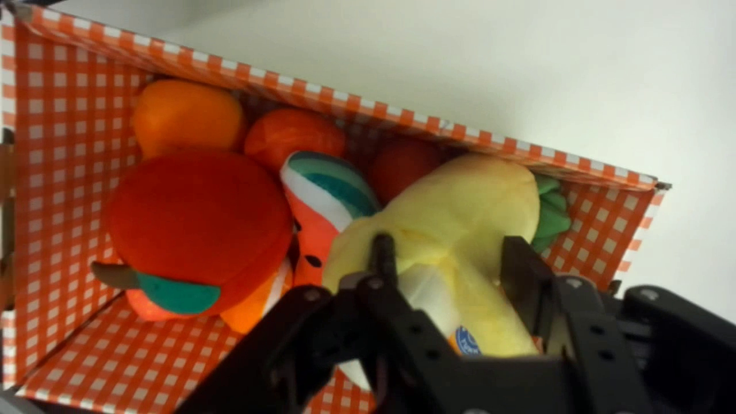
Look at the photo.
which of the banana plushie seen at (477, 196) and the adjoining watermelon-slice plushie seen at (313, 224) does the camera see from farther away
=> adjoining watermelon-slice plushie
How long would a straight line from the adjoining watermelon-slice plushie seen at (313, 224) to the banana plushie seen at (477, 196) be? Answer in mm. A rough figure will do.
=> 79
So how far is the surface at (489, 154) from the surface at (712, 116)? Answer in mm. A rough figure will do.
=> 177
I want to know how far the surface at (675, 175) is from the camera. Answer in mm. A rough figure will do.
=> 279
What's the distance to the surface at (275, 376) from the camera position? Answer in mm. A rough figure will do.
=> 90
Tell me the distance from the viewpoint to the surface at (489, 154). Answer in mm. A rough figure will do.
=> 196
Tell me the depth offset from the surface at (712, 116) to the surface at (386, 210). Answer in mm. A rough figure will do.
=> -88
